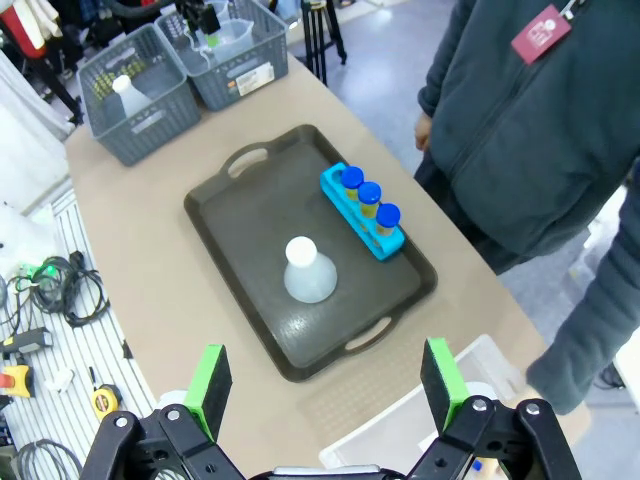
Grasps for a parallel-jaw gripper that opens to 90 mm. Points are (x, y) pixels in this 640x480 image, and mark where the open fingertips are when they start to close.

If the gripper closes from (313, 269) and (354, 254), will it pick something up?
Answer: No

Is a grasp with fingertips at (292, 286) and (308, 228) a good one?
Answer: Yes

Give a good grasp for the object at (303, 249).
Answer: [[283, 265], [323, 250]]

